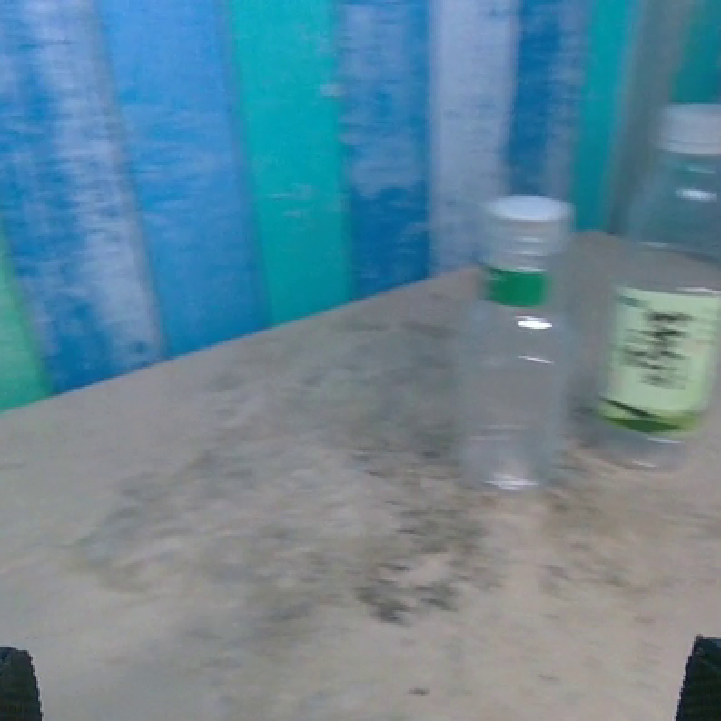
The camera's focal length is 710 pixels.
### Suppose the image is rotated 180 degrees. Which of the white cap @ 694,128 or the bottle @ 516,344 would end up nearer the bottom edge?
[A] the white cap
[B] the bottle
A

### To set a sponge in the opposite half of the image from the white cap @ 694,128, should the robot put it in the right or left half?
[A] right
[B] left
B

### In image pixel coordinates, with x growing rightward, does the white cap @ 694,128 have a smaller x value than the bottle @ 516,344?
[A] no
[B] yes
A

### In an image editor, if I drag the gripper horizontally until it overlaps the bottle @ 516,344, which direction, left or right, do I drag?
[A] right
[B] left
A

